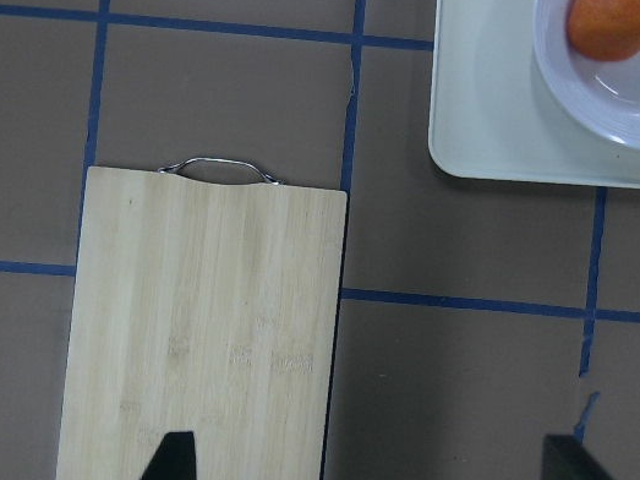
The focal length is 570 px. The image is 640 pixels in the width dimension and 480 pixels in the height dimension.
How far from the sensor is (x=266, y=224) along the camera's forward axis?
1.718 ft

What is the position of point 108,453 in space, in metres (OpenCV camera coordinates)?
(-0.195, 0.197, 0.512)

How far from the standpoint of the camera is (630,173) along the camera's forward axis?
21.26 inches

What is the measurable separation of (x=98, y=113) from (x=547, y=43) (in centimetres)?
42.7

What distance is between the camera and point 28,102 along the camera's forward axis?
0.533 m

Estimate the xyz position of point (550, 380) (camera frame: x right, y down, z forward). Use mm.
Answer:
(215, 131, 530)

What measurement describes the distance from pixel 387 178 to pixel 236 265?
0.533ft

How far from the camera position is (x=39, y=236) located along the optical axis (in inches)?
20.81

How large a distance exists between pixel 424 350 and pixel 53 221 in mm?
369

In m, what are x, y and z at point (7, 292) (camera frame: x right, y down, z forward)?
(-0.293, 0.049, 0.526)

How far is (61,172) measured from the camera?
1.743 feet

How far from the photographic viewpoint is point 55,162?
0.531 m

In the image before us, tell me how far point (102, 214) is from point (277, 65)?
0.702 ft

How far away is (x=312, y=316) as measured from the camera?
521mm

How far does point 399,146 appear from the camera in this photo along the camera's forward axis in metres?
0.539

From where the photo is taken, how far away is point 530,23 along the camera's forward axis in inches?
21.65

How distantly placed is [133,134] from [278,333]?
0.231m

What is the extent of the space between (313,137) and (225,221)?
0.114 meters
